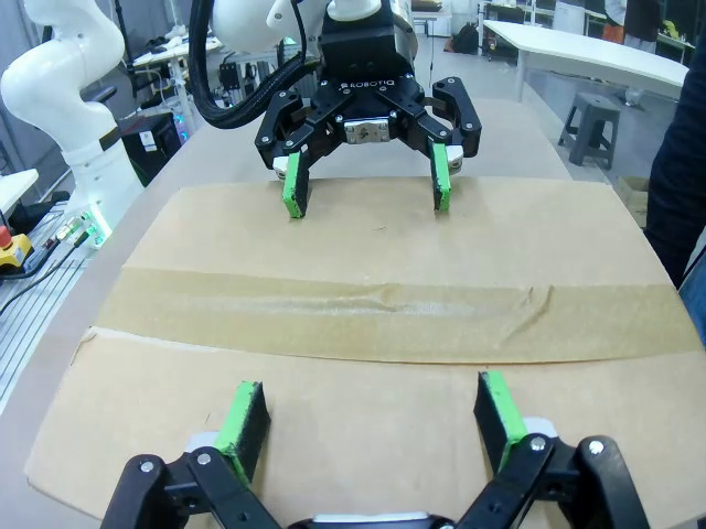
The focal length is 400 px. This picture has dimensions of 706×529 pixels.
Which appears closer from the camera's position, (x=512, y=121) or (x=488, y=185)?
(x=488, y=185)

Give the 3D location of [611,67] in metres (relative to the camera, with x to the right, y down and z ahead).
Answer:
(0.871, -0.706, 1.021)

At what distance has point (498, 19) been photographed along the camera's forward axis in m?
3.63

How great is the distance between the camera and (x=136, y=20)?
312.6 centimetres

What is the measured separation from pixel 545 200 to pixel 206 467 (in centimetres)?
24.2

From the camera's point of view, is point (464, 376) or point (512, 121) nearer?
point (464, 376)

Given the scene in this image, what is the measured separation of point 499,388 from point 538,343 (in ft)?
0.16

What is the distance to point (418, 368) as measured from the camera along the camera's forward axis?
15.5 cm

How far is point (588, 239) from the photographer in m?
0.20

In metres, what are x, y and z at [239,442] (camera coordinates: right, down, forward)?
(-0.035, 0.050, 0.109)

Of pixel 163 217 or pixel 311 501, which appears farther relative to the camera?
pixel 163 217

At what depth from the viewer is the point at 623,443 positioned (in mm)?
119

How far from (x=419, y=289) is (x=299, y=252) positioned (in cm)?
6.6

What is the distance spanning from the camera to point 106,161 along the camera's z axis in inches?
22.23

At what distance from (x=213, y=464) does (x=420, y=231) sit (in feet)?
0.54

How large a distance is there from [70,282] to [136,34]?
4090 mm

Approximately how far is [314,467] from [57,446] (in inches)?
4.63

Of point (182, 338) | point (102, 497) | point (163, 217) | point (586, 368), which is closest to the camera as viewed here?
point (102, 497)

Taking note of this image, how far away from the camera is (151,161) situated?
184.8cm

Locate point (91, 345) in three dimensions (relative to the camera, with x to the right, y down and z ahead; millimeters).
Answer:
(-133, 35, 168)

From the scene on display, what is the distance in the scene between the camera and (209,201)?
9.91 inches

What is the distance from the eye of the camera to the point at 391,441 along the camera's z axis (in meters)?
0.13

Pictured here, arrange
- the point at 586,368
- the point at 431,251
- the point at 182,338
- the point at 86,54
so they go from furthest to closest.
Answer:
1. the point at 86,54
2. the point at 431,251
3. the point at 182,338
4. the point at 586,368
